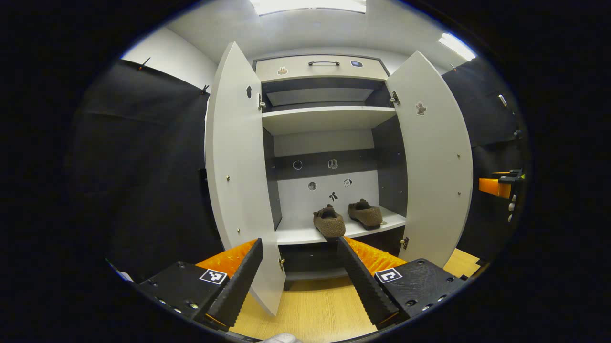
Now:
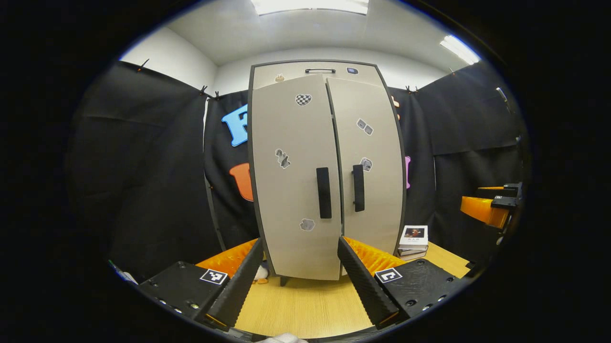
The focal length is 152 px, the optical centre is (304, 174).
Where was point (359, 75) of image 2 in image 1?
[363, 67]
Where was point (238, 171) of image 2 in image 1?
hidden
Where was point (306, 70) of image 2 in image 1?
[310, 63]
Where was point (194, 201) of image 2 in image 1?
[193, 201]
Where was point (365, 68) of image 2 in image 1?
[369, 61]
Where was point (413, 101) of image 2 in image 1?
hidden
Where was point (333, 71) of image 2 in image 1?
[337, 64]
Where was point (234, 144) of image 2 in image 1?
hidden
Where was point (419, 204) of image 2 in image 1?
hidden
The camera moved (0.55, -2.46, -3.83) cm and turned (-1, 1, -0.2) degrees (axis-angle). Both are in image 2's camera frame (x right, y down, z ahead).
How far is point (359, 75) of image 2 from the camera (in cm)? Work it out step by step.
In image 1: (363, 67)
Lens distortion: too large to triangulate
Depth ≈ 45.3 cm
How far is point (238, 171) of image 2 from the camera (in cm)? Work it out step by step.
In image 1: hidden, so can't triangulate
Depth ≈ 101.4 cm
